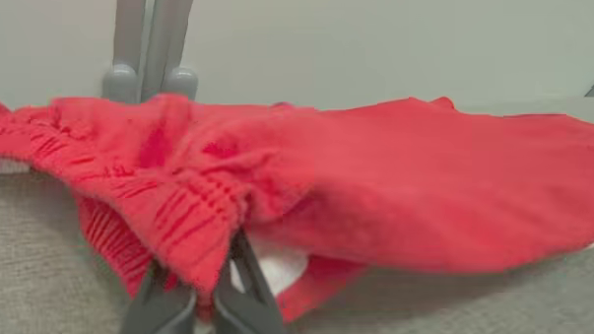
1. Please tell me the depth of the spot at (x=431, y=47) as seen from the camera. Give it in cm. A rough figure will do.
Around 69 centimetres.
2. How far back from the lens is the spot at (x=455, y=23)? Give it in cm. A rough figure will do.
68 centimetres.
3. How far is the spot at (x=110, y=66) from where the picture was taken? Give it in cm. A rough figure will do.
The camera is 49 centimetres from the spot at (x=110, y=66).
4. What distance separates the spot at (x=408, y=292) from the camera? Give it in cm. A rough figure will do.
The camera is 20 centimetres from the spot at (x=408, y=292).
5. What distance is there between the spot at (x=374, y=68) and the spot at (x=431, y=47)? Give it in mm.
84 millimetres or so.
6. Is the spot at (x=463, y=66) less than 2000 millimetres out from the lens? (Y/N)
Y
